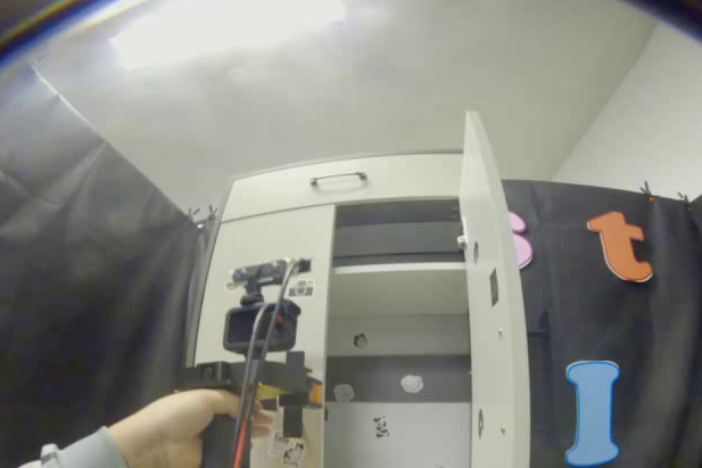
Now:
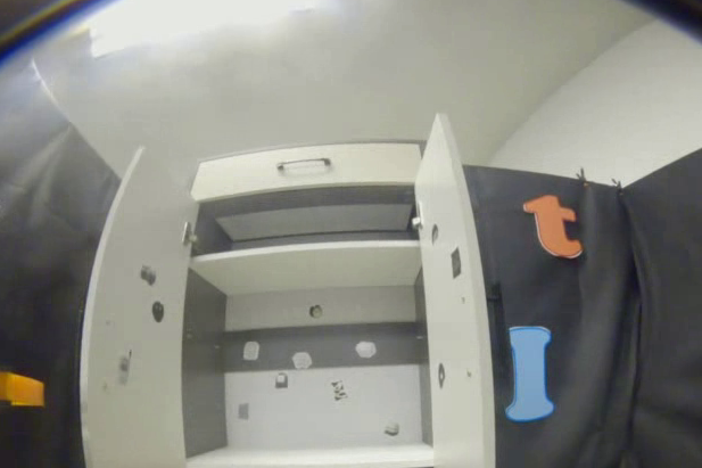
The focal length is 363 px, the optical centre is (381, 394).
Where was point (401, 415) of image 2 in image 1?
[446, 456]
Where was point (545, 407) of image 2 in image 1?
[609, 450]
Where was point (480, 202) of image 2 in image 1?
[540, 219]
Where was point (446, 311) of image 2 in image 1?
[487, 341]
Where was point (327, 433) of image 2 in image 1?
out of view
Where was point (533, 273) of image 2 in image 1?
[600, 300]
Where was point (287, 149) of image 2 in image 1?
[326, 163]
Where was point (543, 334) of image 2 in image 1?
[610, 368]
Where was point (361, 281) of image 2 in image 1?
[409, 308]
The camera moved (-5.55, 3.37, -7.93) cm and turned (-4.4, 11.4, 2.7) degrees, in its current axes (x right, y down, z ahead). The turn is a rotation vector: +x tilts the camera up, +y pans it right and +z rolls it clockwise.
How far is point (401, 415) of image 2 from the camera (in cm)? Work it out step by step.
Same point in image 1: (446, 456)
Lens distortion: too large to triangulate
Depth ≈ 89.8 cm
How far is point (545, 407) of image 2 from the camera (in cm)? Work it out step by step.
Same point in image 1: (609, 450)
Lens distortion: too large to triangulate
Depth ≈ 99.9 cm
